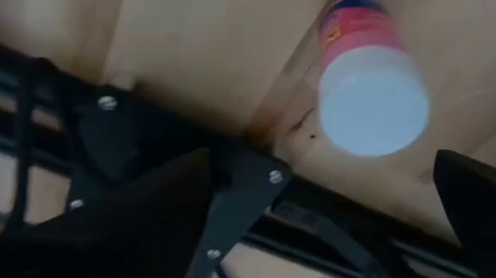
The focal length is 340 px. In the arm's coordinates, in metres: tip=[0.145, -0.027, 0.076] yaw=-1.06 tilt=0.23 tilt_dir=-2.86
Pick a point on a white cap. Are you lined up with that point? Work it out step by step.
White cap: pixel (372, 80)
Going straight down, the gripper lands at: (326, 131)
Offset right in the image ≈ 0.015 m
Offset up in the image ≈ 0.020 m
Image right, in the arm's axes = (cos(yaw), sin(yaw)) = (cos(-1.06), sin(-1.06)) = (0.489, -0.872)
Image up, in the arm's axes = (-sin(yaw), cos(yaw)) = (0.872, 0.489)
Move = offset right × image right + offset up × image up = 0.015 × (0.489, -0.872) + 0.020 × (0.872, 0.489) = (0.025, -0.003) m
Goal = tip + move = (0.145, -0.027) + (0.025, -0.003) = (0.170, -0.030) m
Distance to move = √(0.025² + (-0.003)²) = 0.025 m
Lined up (within 0.02 m)? 0.025 ≥ 0.02, so no
